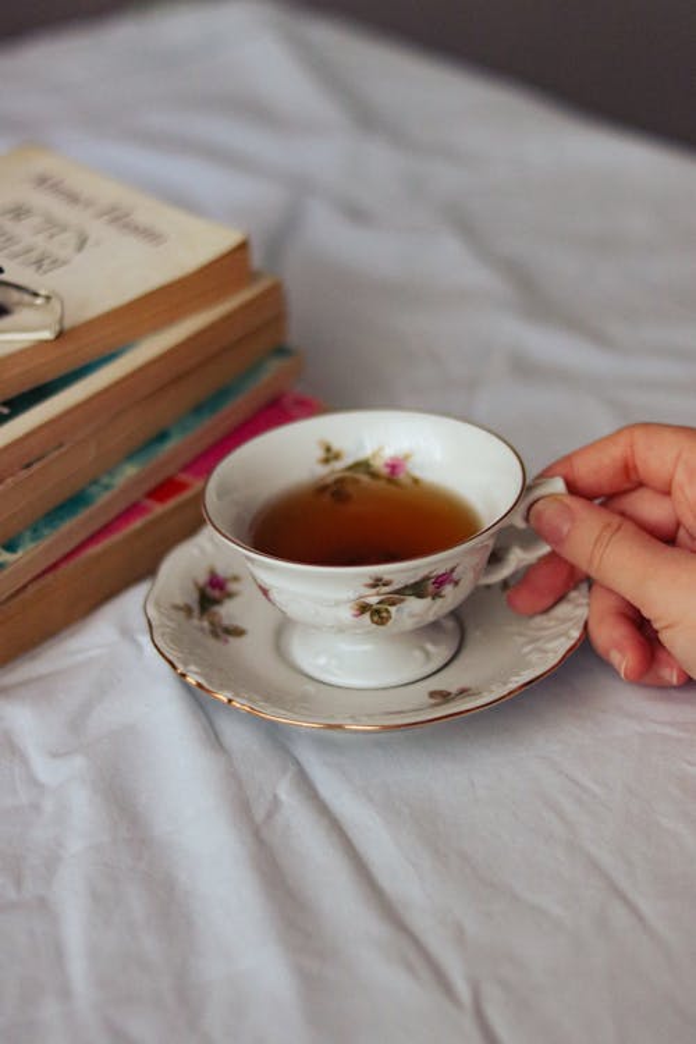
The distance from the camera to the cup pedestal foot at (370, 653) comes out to 0.542 metres.
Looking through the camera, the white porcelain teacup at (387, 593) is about 0.515 metres away.
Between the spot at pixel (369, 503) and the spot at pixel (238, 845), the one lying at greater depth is the spot at pixel (369, 503).
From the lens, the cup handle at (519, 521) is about 0.552 metres away.
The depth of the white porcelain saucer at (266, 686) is 0.536 metres.
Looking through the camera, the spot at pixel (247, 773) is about 0.519 metres away.
